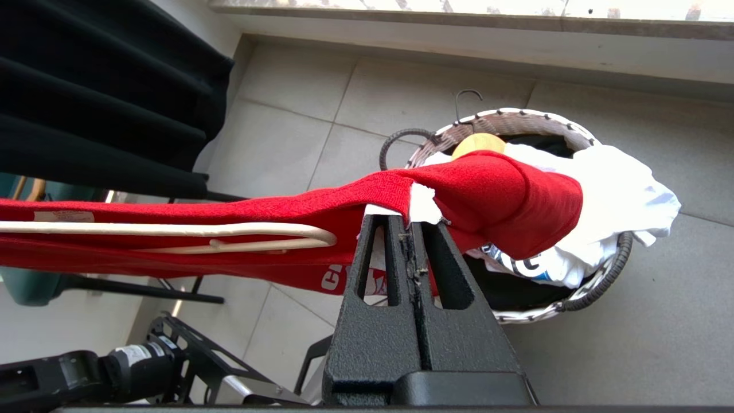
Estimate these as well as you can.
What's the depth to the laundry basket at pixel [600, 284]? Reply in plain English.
In this image, the depth of the laundry basket at pixel [600, 284] is roughly 45.0 centimetres.
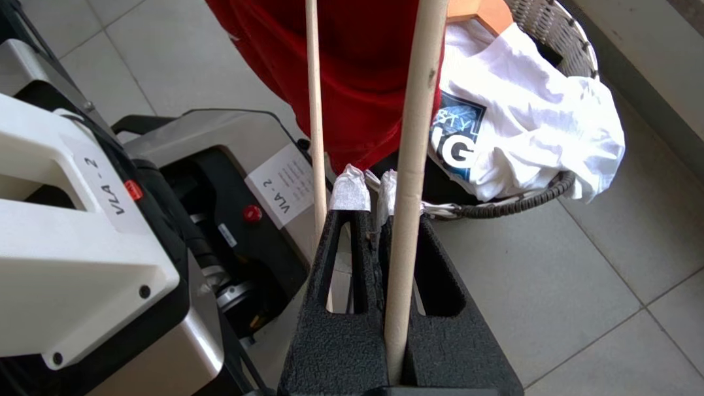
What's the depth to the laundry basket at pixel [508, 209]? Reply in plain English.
In this image, the depth of the laundry basket at pixel [508, 209] is roughly 48.1 centimetres.
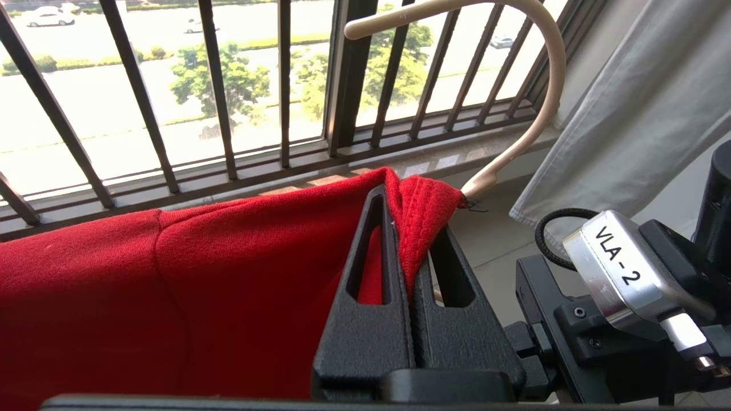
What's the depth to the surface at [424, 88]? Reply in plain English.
In this image, the depth of the surface at [424, 88] is roughly 96.5 centimetres.
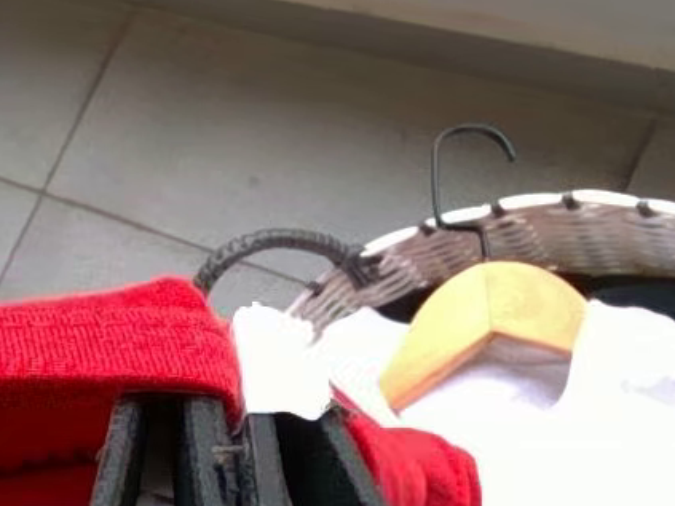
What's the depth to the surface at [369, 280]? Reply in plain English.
In this image, the depth of the surface at [369, 280] is roughly 65.7 centimetres.
